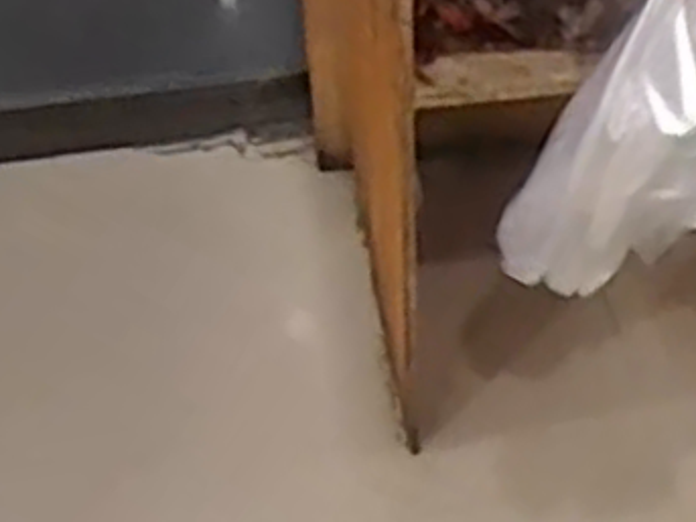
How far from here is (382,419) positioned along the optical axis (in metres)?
1.70

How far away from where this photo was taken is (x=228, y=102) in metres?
2.05

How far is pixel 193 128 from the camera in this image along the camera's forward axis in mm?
2050

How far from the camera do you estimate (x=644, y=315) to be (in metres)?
1.77

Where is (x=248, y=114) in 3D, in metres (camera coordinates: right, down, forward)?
(-0.156, -0.230, 2.082)

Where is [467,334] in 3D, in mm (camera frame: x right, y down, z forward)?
(166, 101, 1757)

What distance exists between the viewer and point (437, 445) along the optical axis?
161.7cm

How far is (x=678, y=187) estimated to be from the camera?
1246 millimetres

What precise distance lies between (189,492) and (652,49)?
86.1 cm

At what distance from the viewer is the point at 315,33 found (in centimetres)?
182.9

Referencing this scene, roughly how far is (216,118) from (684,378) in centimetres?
85.4

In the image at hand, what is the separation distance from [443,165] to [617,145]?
0.66 meters

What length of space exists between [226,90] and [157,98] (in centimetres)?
10.7

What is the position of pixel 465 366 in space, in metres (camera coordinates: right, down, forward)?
(0.164, 0.147, 1.762)

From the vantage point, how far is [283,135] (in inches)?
82.18

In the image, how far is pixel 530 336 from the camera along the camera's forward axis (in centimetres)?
173.1

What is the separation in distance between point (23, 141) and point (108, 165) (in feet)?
0.44

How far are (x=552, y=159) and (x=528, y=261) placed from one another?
0.342 feet
